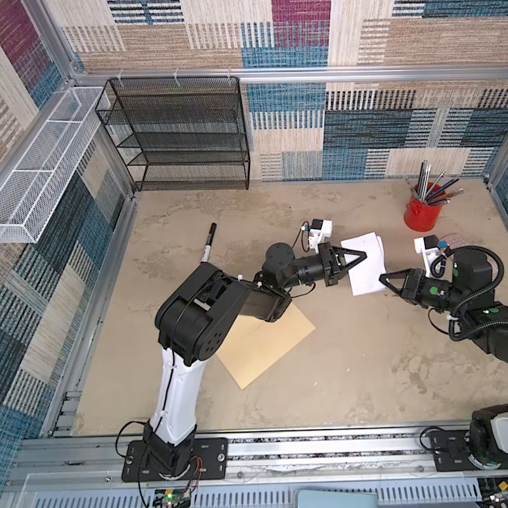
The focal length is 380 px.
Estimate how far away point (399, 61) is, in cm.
95.9
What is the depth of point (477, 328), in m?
0.64
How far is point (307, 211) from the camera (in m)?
1.16
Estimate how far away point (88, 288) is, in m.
1.03
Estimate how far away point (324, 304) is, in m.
0.96
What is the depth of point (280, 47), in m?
0.92
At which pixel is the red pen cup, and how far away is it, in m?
(420, 215), 1.066 m
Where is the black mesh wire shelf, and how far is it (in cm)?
(168, 129), 110.9 cm
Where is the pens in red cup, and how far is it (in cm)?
(431, 191), 106.8 cm
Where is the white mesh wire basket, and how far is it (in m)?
(22, 207), 0.715 m
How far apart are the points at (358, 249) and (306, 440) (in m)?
0.41
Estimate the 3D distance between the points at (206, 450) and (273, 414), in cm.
14.7
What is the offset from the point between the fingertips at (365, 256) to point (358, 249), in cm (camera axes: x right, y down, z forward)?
-1.5, -1.6, 0.5
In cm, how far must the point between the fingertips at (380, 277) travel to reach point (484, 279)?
22.7
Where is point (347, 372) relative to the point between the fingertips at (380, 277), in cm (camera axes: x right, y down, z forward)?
-7.1, 21.9, 2.1
